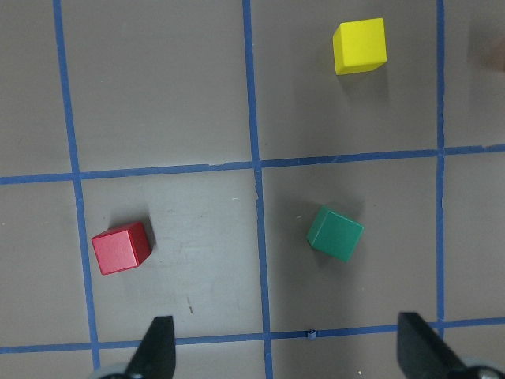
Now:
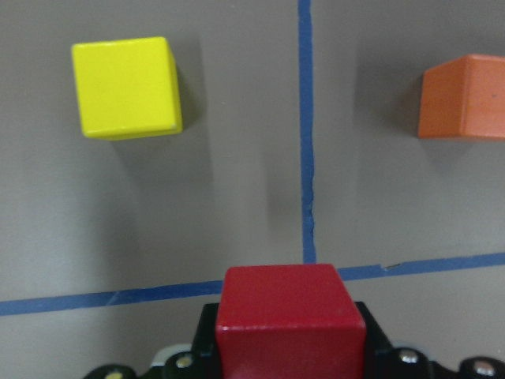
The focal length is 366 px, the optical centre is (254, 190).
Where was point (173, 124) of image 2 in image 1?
[385, 59]
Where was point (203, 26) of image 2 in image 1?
[386, 13]
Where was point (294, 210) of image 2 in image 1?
[432, 112]
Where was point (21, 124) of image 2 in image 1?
[293, 67]
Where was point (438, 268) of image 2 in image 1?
out of view
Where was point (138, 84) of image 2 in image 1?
[370, 41]
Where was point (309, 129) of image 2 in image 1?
[442, 67]
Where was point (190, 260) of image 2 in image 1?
[375, 139]
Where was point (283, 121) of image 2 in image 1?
[427, 63]
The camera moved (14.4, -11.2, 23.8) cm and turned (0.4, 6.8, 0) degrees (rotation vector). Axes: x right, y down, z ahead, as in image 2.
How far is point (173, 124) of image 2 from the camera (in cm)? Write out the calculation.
In image 1: (385, 59)
Lens distortion: small
Corrected for the turn = (385, 59) rotated by (-0.4, -6.8, 0) degrees = (338, 66)
Shift in x = 338 - 173 = 165 px
Pixels from centre = 338 - 254 = 84 px
Depth = (focal length * move right - pixels from centre * move ahead) / shift = (366 * 14.4 - 84 * 23.8) / 165 = (5270.4 - 1999.2) / 165 = 3271.2 / 165 = 19.8 cm
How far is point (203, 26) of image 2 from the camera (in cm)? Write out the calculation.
In image 1: (386, 13)
Lens distortion: small
Corrected for the turn = (386, 13) rotated by (-0.4, -6.8, 0) degrees = (338, 22)
Shift in x = 338 - 203 = 135 px
Pixels from centre = 338 - 254 = 84 px
Depth = (focal length * move right - pixels from centre * move ahead) / shift = (366 * 14.4 - 84 * 23.8) / 135 = (5270.4 - 1999.2) / 135 = 3271.2 / 135 = 24.2 cm
